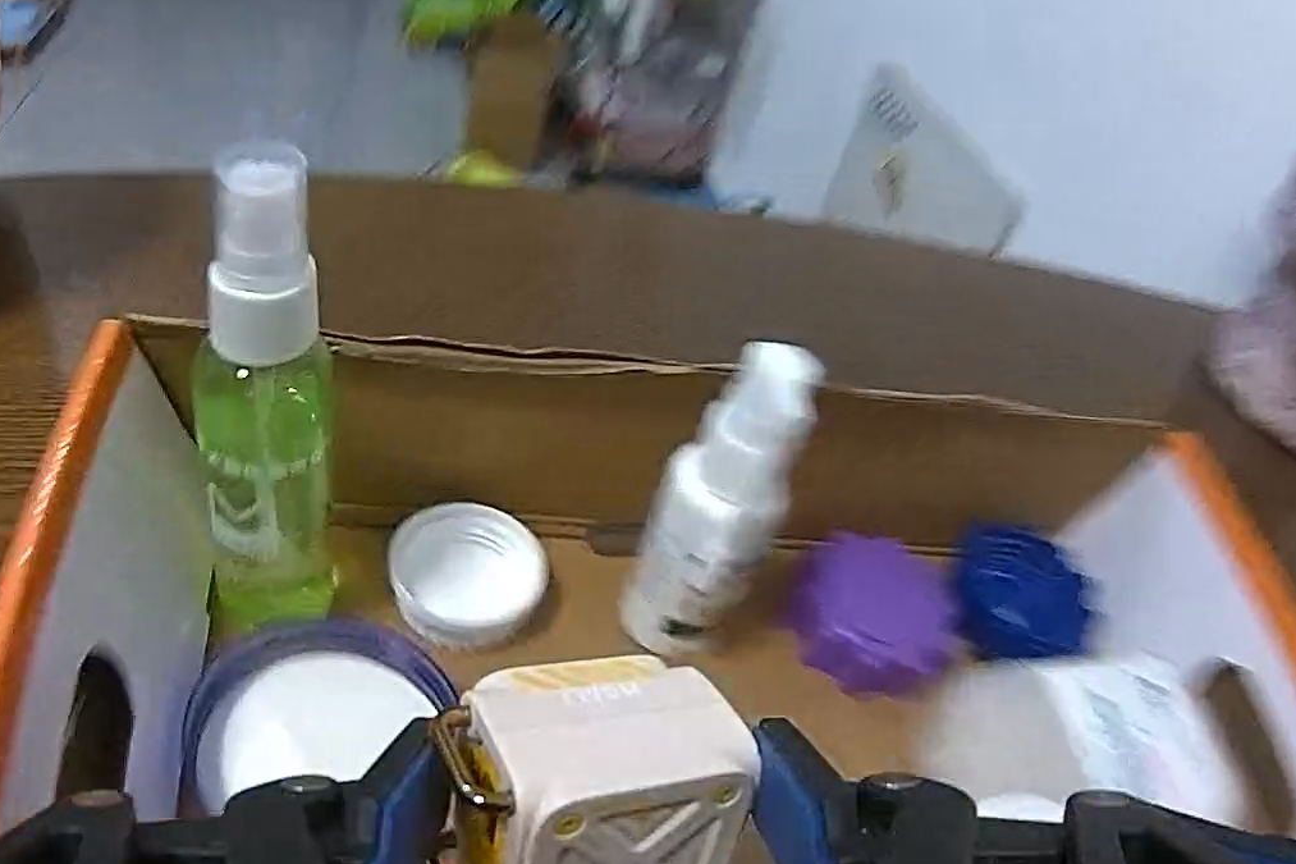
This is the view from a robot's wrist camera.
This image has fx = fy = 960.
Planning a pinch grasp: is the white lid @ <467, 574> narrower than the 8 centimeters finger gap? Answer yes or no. Yes.
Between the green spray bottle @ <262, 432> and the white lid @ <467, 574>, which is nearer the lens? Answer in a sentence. Of the white lid @ <467, 574> and the green spray bottle @ <262, 432>, the shallower in depth is the green spray bottle.
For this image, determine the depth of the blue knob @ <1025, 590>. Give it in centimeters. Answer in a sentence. The blue knob @ <1025, 590> has a depth from the camera of 27.8 centimeters.
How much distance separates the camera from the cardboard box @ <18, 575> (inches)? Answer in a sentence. From where the picture was taken, the cardboard box @ <18, 575> is about 6.0 inches away.
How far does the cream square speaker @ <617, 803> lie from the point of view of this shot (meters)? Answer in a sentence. From the viewpoint of this photo, the cream square speaker @ <617, 803> is 0.128 meters away.
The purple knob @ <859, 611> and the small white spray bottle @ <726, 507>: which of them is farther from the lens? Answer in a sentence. Of the purple knob @ <859, 611> and the small white spray bottle @ <726, 507>, the more distant from the viewpoint is the purple knob.
